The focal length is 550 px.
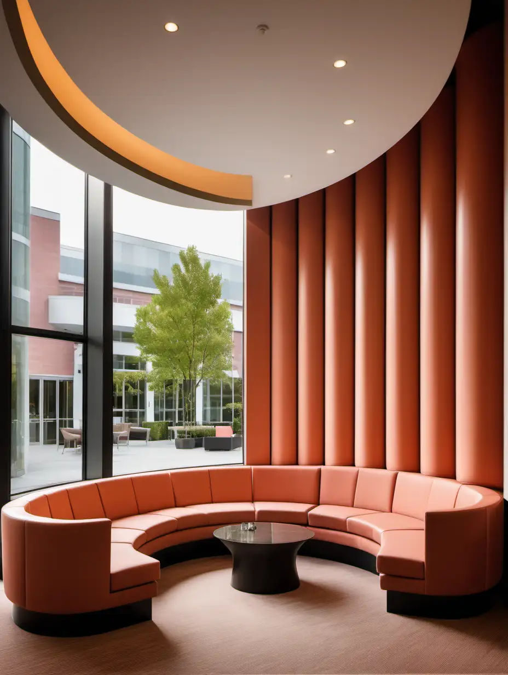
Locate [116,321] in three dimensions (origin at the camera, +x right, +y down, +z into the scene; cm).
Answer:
(-171, -20, 682)

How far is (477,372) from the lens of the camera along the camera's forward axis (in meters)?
4.93

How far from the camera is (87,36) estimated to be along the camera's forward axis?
3.18m

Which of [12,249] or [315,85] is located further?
[12,249]

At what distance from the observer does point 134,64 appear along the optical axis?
3.48 metres

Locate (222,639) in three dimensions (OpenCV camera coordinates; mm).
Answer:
(-214, 2046, 3725)

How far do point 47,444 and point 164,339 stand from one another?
3.03m

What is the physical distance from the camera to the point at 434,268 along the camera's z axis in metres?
5.43

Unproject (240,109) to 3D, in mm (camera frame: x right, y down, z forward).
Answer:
(-100, -1697, 4094)

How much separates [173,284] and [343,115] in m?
4.88

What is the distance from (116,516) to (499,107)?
5251 mm

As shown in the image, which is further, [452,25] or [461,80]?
[461,80]

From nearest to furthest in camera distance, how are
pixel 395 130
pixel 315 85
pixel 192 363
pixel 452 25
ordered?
1. pixel 452 25
2. pixel 315 85
3. pixel 395 130
4. pixel 192 363

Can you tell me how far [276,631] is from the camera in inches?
151

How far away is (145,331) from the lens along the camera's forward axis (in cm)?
807

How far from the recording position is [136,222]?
7.10 m

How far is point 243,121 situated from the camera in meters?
4.29

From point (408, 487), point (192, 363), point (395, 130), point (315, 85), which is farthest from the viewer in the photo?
point (192, 363)

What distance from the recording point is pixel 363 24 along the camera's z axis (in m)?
3.14

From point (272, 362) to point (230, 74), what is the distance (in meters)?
3.81

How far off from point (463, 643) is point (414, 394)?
253 centimetres

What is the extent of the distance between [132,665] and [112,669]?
12 cm

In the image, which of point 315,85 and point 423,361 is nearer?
point 315,85
